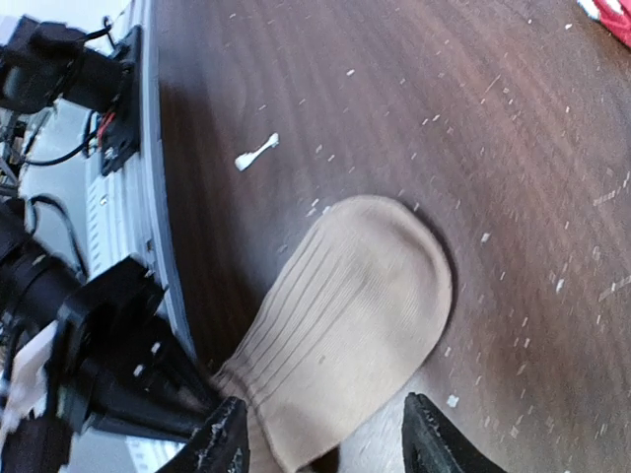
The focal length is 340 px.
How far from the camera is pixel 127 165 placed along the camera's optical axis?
27.7cm

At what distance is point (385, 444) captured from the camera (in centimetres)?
14.0

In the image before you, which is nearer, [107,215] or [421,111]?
[421,111]

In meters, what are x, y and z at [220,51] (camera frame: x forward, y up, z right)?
(0.236, 0.148, -0.081)

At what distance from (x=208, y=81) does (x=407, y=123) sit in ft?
0.549

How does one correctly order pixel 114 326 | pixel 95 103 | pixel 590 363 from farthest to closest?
pixel 95 103 → pixel 114 326 → pixel 590 363

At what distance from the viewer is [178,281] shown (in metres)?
0.222

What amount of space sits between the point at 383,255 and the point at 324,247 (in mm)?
30

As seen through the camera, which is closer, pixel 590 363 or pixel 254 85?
pixel 590 363

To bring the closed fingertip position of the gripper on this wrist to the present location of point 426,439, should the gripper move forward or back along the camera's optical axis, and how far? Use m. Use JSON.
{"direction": "back", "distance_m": 0.020}

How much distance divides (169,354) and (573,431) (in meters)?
0.208

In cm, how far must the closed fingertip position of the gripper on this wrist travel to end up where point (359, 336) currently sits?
6.5

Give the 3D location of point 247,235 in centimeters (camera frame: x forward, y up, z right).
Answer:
(19.6, 0.0, -4.3)

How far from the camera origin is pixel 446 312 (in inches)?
5.42

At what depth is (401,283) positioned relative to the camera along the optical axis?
0.490 ft

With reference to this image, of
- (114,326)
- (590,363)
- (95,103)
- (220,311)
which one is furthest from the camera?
(95,103)

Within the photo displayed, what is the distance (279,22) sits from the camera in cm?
20.8

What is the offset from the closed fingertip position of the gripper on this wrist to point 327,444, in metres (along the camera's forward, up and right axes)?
(0.060, -0.056, 0.003)

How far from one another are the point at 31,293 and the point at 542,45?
0.944 ft

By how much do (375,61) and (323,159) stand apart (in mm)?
64

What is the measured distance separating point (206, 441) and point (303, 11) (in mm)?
245

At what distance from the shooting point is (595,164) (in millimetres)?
111

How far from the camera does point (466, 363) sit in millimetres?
130

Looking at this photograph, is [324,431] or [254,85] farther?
[254,85]

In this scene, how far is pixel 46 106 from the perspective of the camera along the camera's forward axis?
0.752 feet

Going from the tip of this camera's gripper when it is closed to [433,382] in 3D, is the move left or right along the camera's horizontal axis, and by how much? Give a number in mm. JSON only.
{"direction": "right", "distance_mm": 50}

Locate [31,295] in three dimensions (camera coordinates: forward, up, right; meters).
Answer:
(0.124, -0.031, -0.147)
